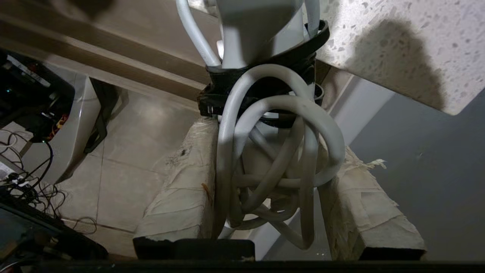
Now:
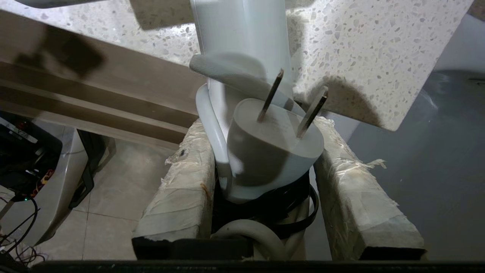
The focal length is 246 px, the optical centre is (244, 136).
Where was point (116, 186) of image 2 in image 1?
[129, 135]
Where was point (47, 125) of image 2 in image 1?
[59, 69]
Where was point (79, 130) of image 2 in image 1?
[90, 77]
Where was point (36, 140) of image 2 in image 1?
[49, 84]
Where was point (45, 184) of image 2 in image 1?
[60, 128]
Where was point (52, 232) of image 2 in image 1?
[70, 173]
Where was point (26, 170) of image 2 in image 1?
[42, 113]
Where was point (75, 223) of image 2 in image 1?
[91, 167]
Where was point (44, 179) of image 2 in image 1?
[59, 124]
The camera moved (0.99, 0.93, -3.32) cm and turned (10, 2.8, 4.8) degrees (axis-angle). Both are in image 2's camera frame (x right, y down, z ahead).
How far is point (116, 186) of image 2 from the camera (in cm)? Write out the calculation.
Same point in image 1: (129, 135)
Lens distortion: small
Without the rotation = (129, 135) rotated by (-10, -2.8, -4.8) degrees = (114, 189)
Shift in y = 189 - 186 = 3 px, too small to triangulate
Estimated depth ≈ 113.9 cm
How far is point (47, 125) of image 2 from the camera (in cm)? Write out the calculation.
Same point in image 1: (59, 69)
Lens distortion: small
Without the rotation = (59, 69) rotated by (-10, -2.8, -4.8) degrees = (41, 128)
Shift in x = 41 - 47 = -6 px, too small to triangulate
Estimated depth ≈ 78.4 cm
